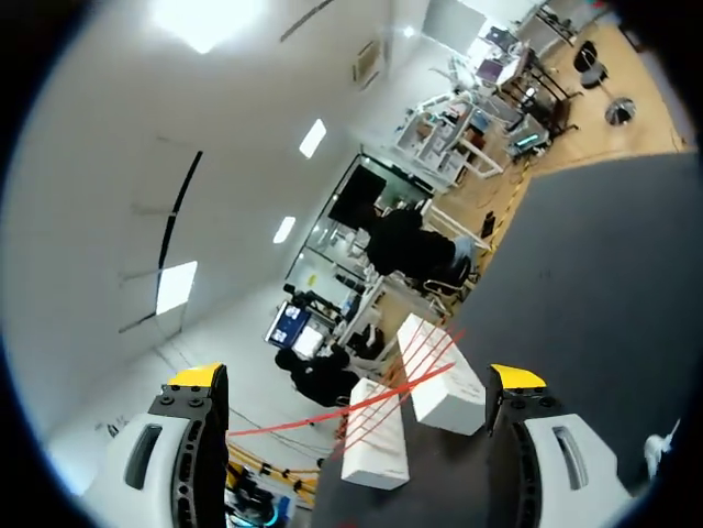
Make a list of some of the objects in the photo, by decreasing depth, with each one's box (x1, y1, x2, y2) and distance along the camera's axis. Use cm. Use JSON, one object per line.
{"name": "ceiling light", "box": [274, 217, 295, 244], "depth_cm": 468.0}
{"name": "white shelf", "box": [392, 94, 503, 193], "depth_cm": 402.6}
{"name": "ceiling light", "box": [299, 119, 326, 158], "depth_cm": 342.1}
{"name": "computer monitor", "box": [292, 324, 325, 359], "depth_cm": 265.0}
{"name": "computer monitor", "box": [265, 301, 311, 348], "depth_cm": 256.4}
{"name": "computer monitor", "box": [328, 165, 387, 230], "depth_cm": 213.4}
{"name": "ceiling light", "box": [156, 261, 198, 315], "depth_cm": 204.4}
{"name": "desk", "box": [337, 277, 383, 345], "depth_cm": 203.4}
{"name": "black office chair", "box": [412, 257, 480, 301], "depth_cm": 142.8}
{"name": "white rectangular block", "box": [342, 378, 409, 490], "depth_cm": 32.0}
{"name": "white rectangular block", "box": [398, 315, 486, 436], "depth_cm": 24.2}

